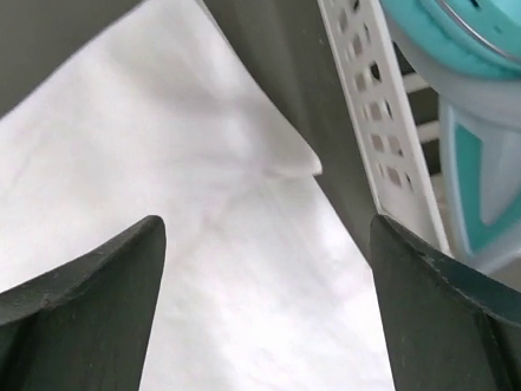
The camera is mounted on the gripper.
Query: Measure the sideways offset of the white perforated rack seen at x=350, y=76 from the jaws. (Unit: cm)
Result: right by 3
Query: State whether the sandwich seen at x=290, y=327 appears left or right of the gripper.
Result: sandwich not visible
